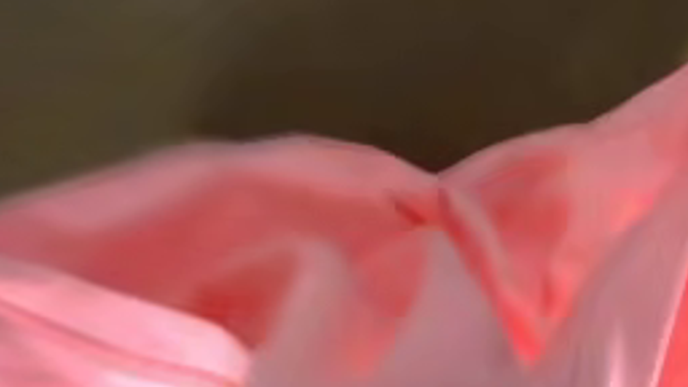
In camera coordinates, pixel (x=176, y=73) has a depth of 513 millimetres.
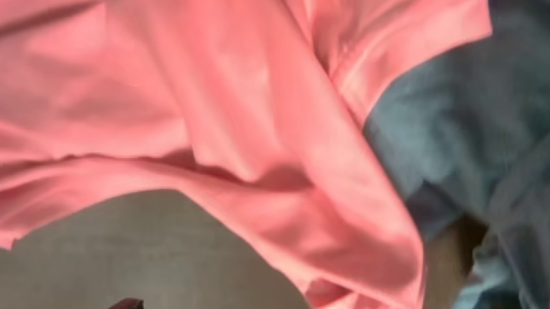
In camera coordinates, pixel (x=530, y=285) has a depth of 143 millimetres.
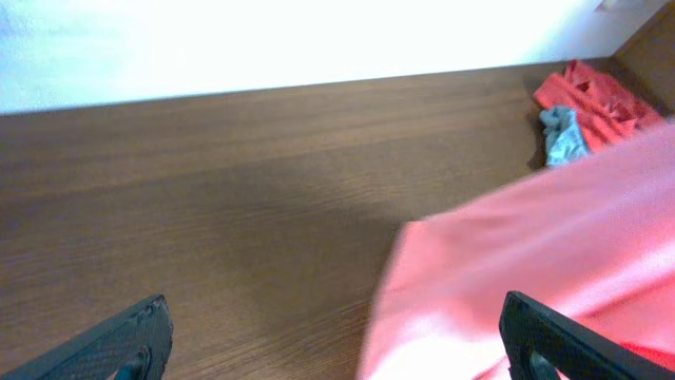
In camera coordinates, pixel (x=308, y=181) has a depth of 507 millimetres.
